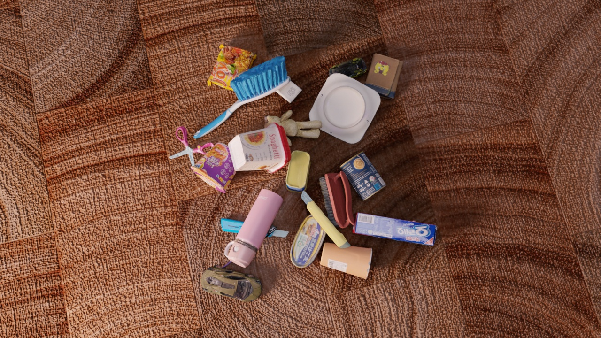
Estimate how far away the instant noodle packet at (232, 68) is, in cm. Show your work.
Edge pixels: (239, 48), (225, 89)
Actual span across the view ~ 12.0 cm
Span in pixels = sqrt((239 - 225)**2 + (89 - 48)**2) = 43 px
Focal length ~ 430 px
Distance from the camera = focal length * actual span / span in pixels = 430 * 12.0 / 43 = 120.0 cm
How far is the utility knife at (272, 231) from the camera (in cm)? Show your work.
Edge pixels: (220, 223), (287, 234)
Actual span across the view ~ 18.1 cm
Span in pixels = sqrt((287 - 220)**2 + (234 - 223)**2) = 68 px
Distance from the camera = focal length * actual span / span in pixels = 430 * 18.1 / 68 = 114.5 cm
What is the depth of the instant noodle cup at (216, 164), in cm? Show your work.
Edge pixels: (198, 176), (228, 146)
Actual span across the view ~ 11.1 cm
Span in pixels = sqrt((228 - 198)**2 + (176 - 146)**2) = 42 px
Distance from the camera = focal length * actual span / span in pixels = 430 * 11.1 / 42 = 113.6 cm
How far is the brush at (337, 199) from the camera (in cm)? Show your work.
Edge pixels: (332, 173), (345, 228)
Actual span across the view ~ 14.6 cm
Span in pixels = sqrt((345 - 332)**2 + (228 - 173)**2) = 57 px
Distance from the camera = focal length * actual span / span in pixels = 430 * 14.6 / 57 = 110.1 cm
